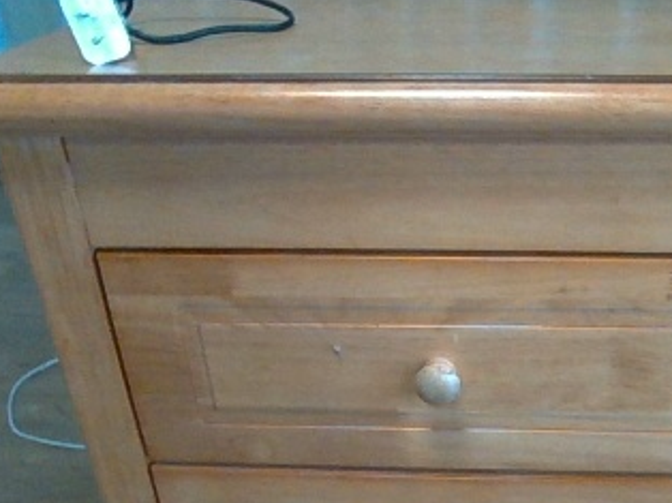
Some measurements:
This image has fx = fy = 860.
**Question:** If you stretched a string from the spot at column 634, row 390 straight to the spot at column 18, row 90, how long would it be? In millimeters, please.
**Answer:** approx. 353 mm

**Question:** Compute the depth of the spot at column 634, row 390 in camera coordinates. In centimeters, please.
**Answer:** approx. 46.3 cm

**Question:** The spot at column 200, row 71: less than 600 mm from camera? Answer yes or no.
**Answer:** yes

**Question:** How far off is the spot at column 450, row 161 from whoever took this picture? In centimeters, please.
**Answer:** approx. 42.2 cm

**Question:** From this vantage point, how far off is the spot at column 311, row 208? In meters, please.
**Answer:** approx. 0.449 m

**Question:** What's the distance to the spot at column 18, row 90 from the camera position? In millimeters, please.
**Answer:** approx. 441 mm

